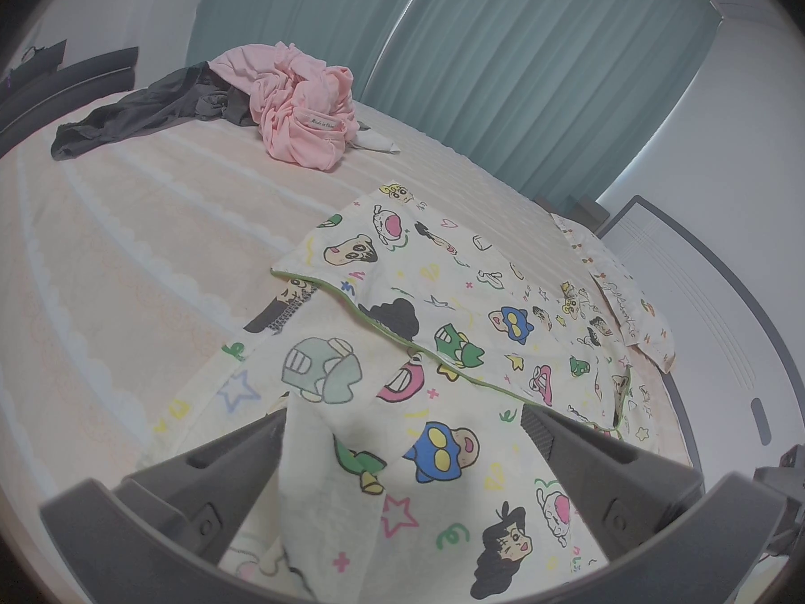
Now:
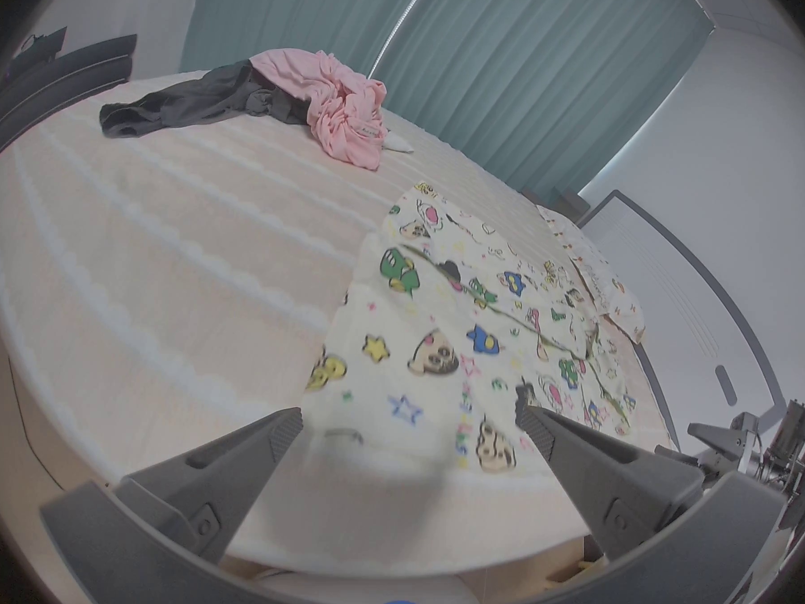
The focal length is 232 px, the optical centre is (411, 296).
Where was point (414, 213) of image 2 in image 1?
[364, 225]
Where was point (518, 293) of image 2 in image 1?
[522, 340]
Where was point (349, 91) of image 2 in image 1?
[301, 79]
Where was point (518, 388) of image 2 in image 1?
[494, 523]
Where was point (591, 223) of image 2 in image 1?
[611, 232]
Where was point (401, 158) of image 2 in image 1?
[379, 158]
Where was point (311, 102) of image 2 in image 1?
[252, 95]
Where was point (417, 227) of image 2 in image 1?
[357, 247]
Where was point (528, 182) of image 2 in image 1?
[542, 190]
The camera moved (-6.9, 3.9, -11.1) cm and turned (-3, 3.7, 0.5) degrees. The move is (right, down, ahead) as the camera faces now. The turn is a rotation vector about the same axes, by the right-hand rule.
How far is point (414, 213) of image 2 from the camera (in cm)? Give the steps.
Match in image 1: (364, 225)
Lens distortion: small
With the camera's turn undone = (364, 225) rotated by (3, -3.7, -0.5) degrees = (346, 211)
Shift in x = 346 - 414 = -68 px
Pixels from centre = 346 - 411 = -65 px
Depth = (focal length · move right - pixels from centre · move ahead) / shift = (232 · (-6.9) - (-65) · (-11.1)) / (-68) = (-1600.8 - 721.5) / (-68) = -2322.3 / (-68) = 34.2 cm
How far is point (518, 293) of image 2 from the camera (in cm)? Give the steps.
Match in image 1: (522, 340)
Lens distortion: too large to triangulate
Depth by eye ≈ 35.3 cm
